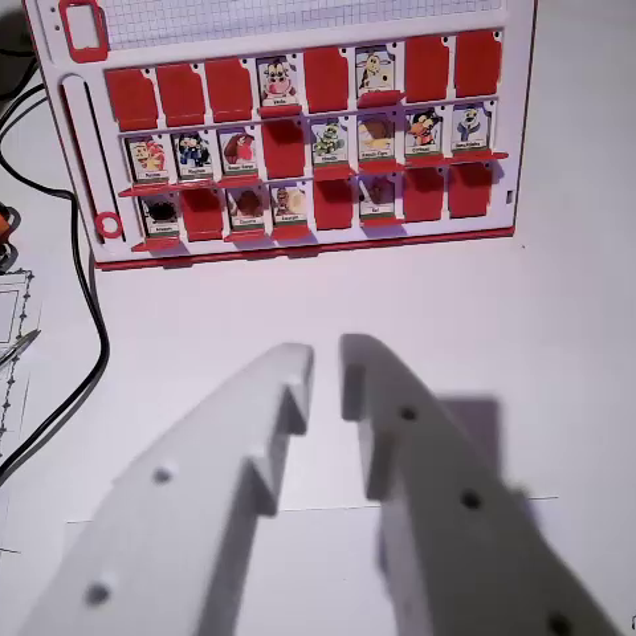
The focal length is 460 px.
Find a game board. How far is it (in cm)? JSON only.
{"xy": [298, 133], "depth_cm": 30.6}
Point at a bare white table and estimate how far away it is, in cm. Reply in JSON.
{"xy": [603, 346], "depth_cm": 29.9}
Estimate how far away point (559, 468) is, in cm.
27.3
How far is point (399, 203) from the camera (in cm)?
32.3
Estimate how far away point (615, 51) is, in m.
0.403
